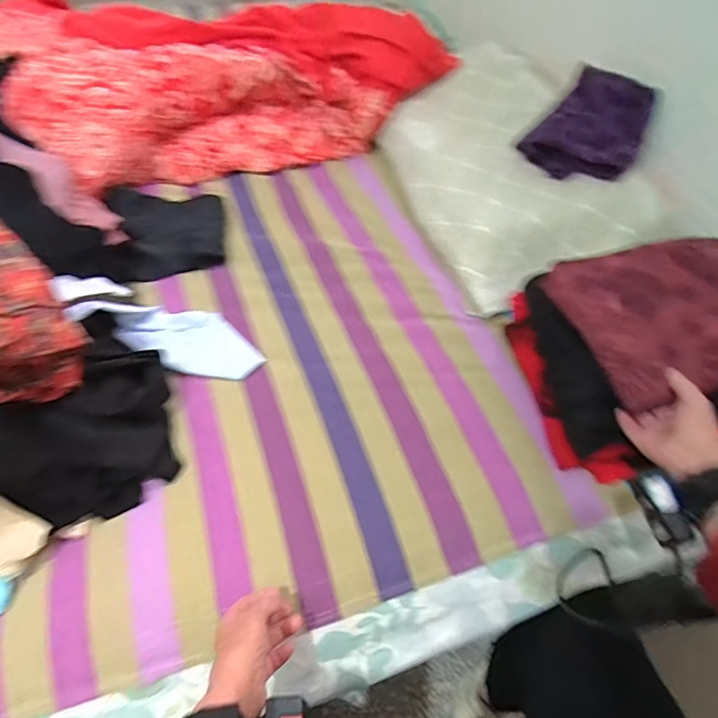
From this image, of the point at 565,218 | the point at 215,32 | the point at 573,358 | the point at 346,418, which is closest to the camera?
the point at 573,358

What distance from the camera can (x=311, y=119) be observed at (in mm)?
1028

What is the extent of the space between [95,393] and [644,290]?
2.311 feet

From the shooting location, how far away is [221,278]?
0.80 metres

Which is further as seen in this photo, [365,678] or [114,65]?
[114,65]

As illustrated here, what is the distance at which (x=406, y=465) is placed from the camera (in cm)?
60.6

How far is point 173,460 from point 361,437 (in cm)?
25.7

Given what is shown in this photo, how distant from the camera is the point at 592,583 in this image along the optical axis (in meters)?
0.56

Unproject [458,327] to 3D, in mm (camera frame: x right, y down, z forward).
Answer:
(164, -52, 740)

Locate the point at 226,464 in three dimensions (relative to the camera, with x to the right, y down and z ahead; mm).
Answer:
(-179, 142, 607)

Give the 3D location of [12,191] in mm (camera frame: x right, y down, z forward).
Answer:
(-525, -254, 682)

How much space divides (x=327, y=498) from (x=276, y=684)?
0.669 ft

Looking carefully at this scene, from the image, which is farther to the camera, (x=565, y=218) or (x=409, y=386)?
(x=565, y=218)

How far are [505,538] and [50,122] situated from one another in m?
1.00

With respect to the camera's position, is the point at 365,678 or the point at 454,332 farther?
the point at 454,332

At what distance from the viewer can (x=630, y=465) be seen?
0.59 meters

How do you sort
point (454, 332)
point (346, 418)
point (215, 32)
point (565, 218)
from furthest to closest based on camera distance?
point (215, 32) → point (565, 218) → point (454, 332) → point (346, 418)

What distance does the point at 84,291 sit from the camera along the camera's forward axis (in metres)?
0.68

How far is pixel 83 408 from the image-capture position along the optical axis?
0.57 m

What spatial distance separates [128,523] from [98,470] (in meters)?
0.07

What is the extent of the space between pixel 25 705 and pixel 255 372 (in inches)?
17.61

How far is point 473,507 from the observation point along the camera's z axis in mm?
577

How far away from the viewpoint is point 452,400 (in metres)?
0.66
